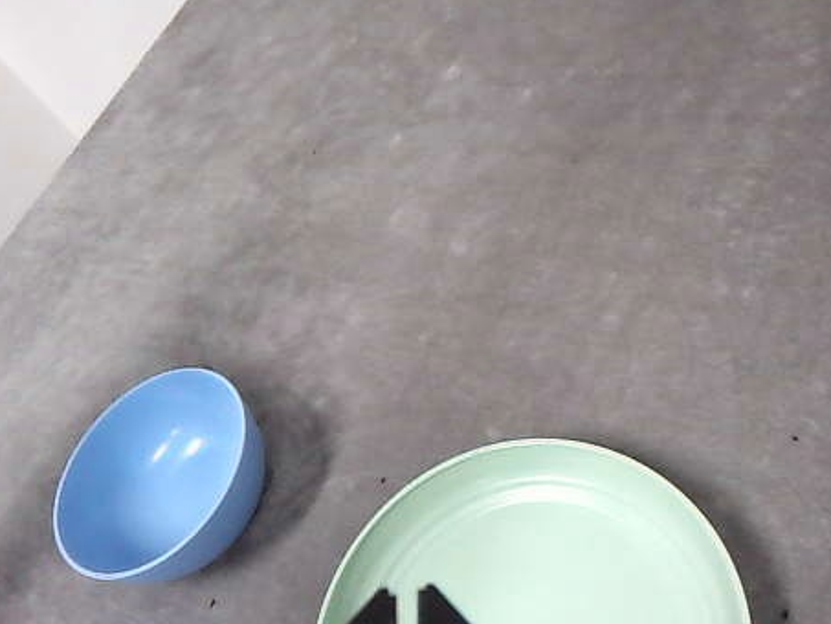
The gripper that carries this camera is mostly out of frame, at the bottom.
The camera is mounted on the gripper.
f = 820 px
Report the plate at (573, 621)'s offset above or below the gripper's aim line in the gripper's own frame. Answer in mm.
It's 152 mm down.

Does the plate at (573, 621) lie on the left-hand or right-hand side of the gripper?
Should be right.

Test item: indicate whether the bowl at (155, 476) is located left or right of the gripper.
Left!

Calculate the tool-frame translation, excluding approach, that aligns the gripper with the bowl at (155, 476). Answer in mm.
Move the gripper 161 mm left and 158 mm down.

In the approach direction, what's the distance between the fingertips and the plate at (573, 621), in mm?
The plate at (573, 621): 214 mm.

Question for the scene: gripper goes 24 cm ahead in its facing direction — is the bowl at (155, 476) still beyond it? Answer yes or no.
Yes

